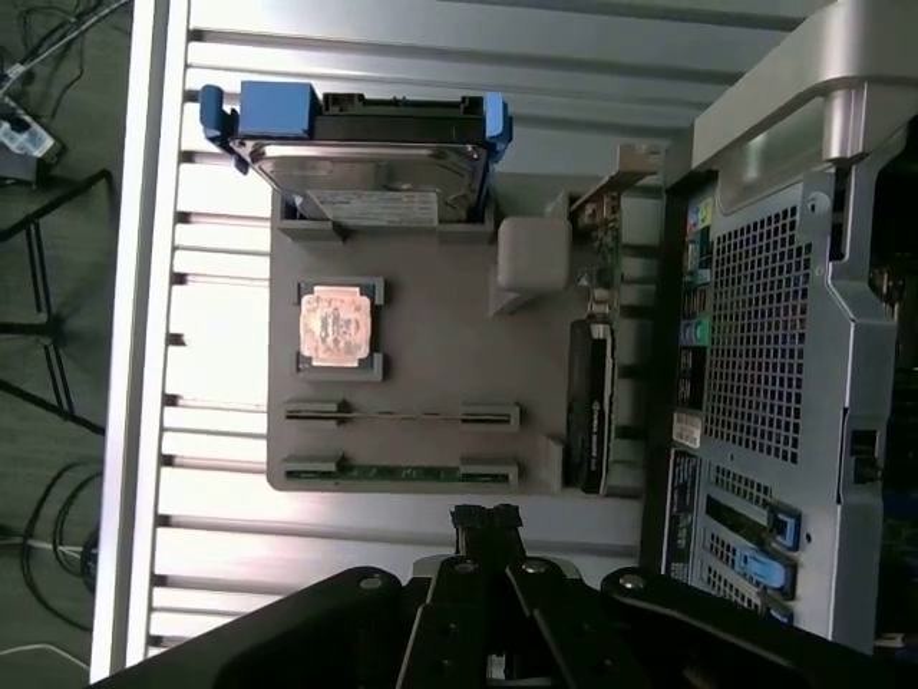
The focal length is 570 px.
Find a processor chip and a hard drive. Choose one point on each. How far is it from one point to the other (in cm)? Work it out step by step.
Processor chip: at (336, 316), depth ≈ 34.8 cm
Hard drive: at (355, 161), depth ≈ 22.3 cm
Difference across the image ≈ 6.3 cm
Depth difference = 34.8 - 22.3 = 12.5 cm
Distance = √(difference across the image² + depth difference²) = √(6.3² + 12.5²) = 14.0 cm
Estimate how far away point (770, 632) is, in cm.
8.5
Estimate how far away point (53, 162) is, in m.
1.19
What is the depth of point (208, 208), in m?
0.37
